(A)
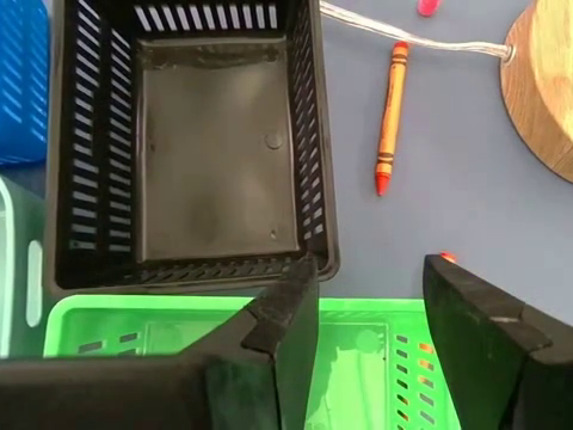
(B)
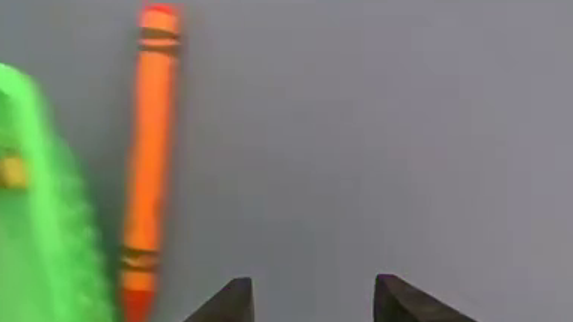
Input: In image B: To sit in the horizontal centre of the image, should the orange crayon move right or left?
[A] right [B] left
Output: [A]
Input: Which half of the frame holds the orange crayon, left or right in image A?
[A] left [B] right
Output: [B]
